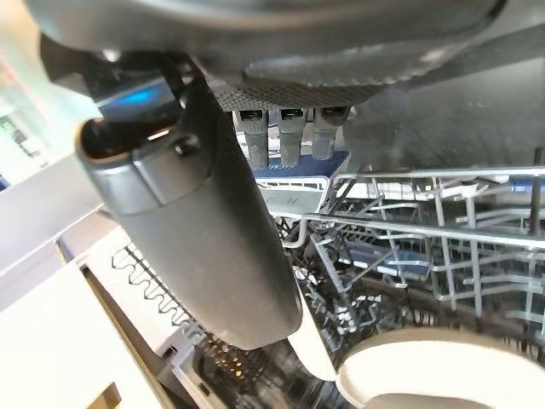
Operator: depth from camera for the point at (285,111)
Give it in cm. Round it. Digits only.
Robot: 12
Operator: How much larger is the depth of the point at (415,365) than that of the point at (242,290)? Give it in cm. Round it. Digits only.
Robot: 19
Operator: Which of the point at (249,327) and the point at (499,68) is at the greater distance from the camera?
Robot: point at (499,68)
Operator: How far into the scene is the point at (82,158), counting from the camera? Give it in cm. Round it. Digits only.
Robot: 5
